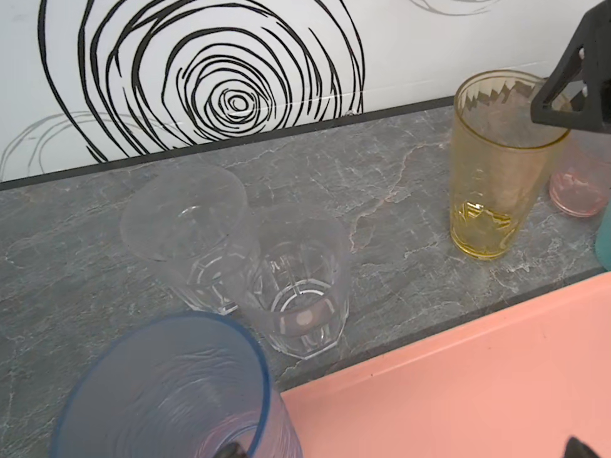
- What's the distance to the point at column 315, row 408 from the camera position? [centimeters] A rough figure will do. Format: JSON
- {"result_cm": 31}
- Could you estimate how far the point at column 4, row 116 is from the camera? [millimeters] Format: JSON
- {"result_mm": 506}
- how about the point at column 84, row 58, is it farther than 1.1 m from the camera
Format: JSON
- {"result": false}
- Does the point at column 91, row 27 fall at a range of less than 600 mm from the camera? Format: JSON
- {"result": true}
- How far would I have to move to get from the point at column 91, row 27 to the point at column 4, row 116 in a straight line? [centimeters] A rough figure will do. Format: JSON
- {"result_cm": 13}
